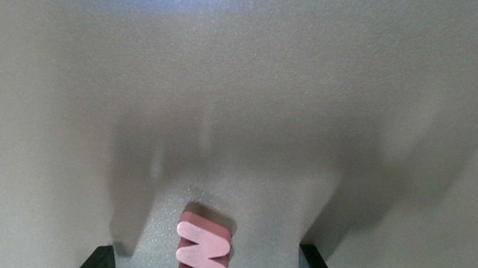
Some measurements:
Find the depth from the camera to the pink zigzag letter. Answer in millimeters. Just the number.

138

